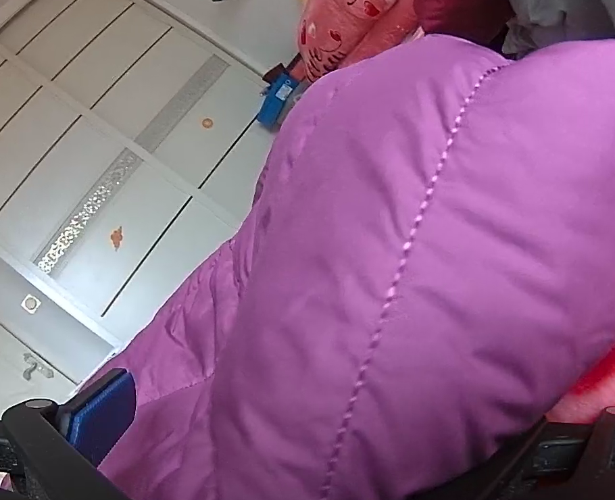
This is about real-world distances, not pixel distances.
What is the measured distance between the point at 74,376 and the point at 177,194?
1125 mm

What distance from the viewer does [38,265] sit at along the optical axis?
2.234 metres

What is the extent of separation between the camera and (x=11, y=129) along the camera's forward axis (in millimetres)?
2307

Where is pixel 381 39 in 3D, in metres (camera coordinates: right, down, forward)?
(0.202, -0.570, 1.300)

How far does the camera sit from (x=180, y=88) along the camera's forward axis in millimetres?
2663

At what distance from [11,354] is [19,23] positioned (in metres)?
1.885

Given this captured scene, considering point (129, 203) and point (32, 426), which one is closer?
point (32, 426)

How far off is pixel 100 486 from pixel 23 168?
267.0 cm

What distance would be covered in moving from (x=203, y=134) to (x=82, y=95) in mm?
700

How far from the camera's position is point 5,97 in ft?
7.617

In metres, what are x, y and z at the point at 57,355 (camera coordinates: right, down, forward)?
(-1.339, 0.553, 2.486)

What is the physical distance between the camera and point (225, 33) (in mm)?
2561

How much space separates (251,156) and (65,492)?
272.4 centimetres

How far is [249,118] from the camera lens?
9.072 feet

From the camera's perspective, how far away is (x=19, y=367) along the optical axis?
2.414m

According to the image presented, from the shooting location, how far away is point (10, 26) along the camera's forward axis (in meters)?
2.395

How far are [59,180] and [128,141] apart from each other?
0.408 m

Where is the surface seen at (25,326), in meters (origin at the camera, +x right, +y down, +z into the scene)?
(-1.518, 0.395, 2.448)

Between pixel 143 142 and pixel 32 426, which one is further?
pixel 143 142

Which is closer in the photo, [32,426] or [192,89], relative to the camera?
[32,426]

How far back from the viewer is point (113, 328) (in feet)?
7.536
